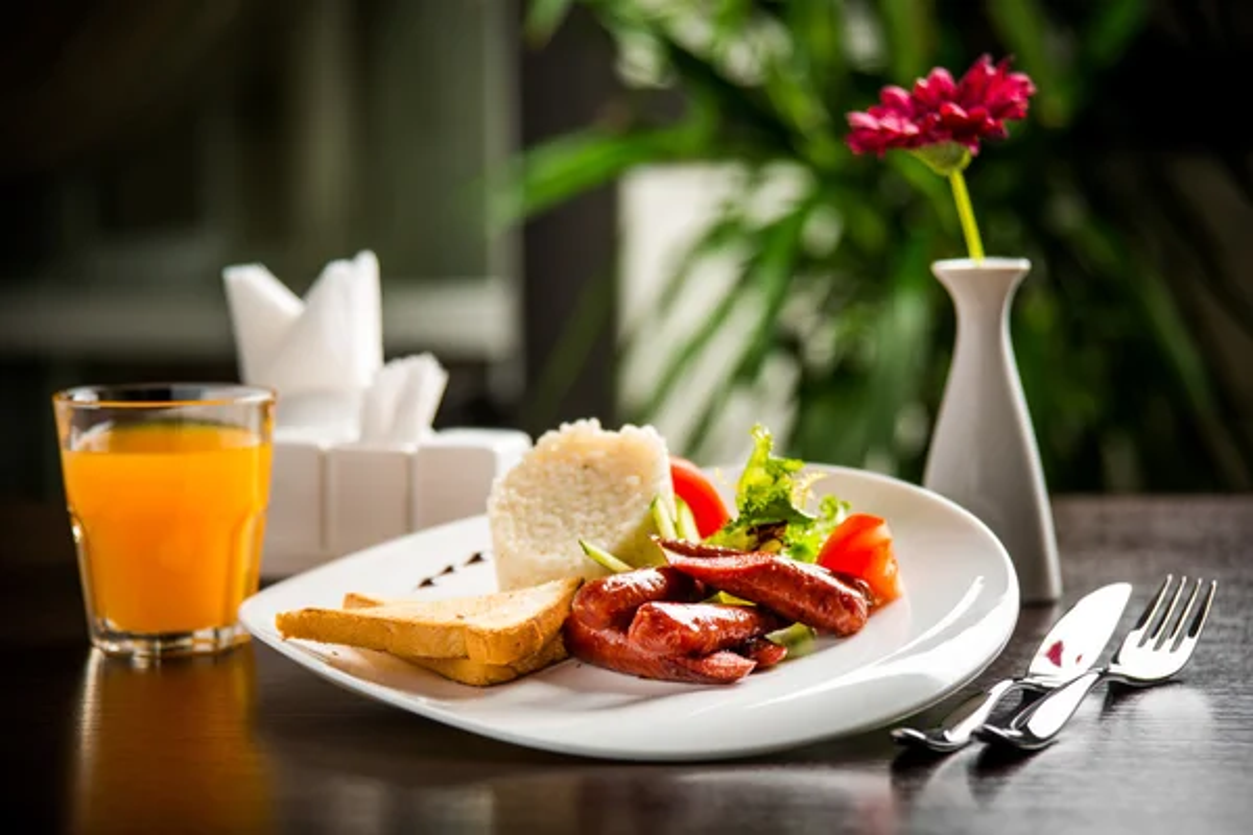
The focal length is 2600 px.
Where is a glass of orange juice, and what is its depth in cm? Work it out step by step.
Pixel: (166, 510)
Edge pixels: (163, 385), (168, 654)
Apparent size = √((168 − 163)² + (654 − 385)²) = 269 px
True size ≈ 10.5 cm
Distance = focal length × true size / apparent size = 2600 × 10.5 / 269 = 101.5 cm
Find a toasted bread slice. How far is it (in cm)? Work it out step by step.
Pixel: (445, 625)
Edge pixels: (280, 633), (569, 614)
Apparent size = √((569 − 280)² + (633 − 614)²) = 290 px
True size ≈ 10.0 cm
Distance = focal length × true size / apparent size = 2600 × 10.0 / 290 = 89.7 cm
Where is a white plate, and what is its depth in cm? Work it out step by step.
Pixel: (692, 717)
Edge pixels: (266, 641), (1011, 629)
Apparent size = √((1011 − 266)² + (641 − 629)²) = 745 px
True size ≈ 25.4 cm
Distance = focal length × true size / apparent size = 2600 × 25.4 / 745 = 88.6 cm
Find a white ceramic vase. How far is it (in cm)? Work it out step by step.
Pixel: (990, 426)
Edge pixels: (965, 259), (1028, 602)
Apparent size = √((1028 − 965)² + (602 − 259)²) = 349 px
True size ≈ 14.6 cm
Distance = focal length × true size / apparent size = 2600 × 14.6 / 349 = 108.8 cm
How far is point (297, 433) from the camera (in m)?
1.176
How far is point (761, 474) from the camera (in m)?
1.009
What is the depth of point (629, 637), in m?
0.892
